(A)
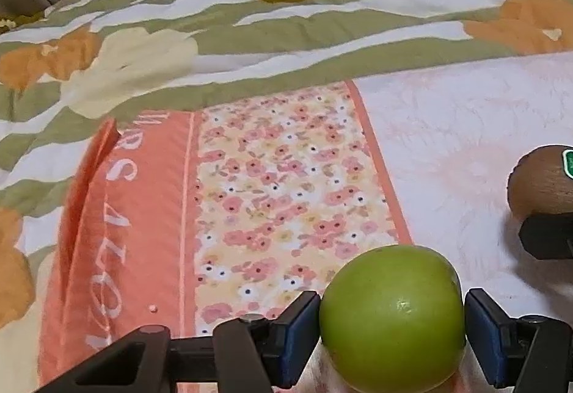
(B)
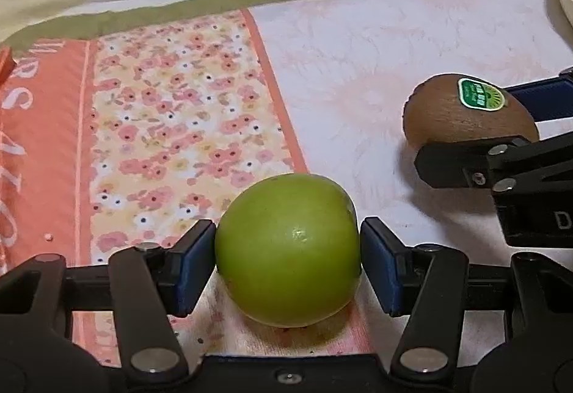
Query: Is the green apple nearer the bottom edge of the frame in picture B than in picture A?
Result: no
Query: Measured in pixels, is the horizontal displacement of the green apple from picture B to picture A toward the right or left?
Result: right
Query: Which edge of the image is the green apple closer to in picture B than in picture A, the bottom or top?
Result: top
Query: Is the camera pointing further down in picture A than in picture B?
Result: no
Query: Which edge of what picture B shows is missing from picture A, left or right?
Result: right
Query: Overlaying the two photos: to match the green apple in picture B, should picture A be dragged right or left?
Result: left
